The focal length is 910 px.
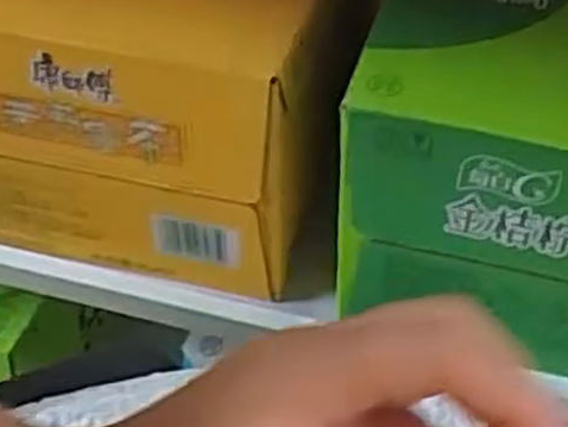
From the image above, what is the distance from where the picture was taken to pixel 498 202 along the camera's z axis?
51.8cm

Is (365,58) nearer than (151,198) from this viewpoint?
Yes

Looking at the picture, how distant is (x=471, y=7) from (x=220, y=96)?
0.564ft

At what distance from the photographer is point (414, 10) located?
56.4 cm

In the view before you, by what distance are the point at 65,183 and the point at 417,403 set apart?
0.432 metres

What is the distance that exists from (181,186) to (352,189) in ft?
0.397

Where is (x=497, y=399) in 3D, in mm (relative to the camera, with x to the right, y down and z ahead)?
(54, 46, 230)

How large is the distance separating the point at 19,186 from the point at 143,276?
0.363 feet

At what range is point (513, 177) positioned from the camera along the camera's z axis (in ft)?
1.642

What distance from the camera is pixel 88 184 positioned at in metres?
0.618

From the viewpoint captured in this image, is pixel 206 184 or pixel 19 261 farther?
pixel 19 261

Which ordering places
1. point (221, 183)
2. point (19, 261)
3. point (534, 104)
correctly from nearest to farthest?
point (534, 104) → point (221, 183) → point (19, 261)

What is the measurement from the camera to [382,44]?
21.32 inches

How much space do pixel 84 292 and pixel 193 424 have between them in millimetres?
460

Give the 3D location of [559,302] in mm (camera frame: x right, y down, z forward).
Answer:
(172, 56, 565)

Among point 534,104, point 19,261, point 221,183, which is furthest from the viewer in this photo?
point 19,261

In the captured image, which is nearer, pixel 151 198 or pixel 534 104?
pixel 534 104

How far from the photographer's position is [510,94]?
505 millimetres

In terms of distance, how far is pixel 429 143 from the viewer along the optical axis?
501mm

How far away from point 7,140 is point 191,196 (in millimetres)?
124

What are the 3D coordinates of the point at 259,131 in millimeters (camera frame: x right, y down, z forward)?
(-14, -49, 546)

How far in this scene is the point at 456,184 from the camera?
0.516m

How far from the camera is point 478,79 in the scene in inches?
20.40
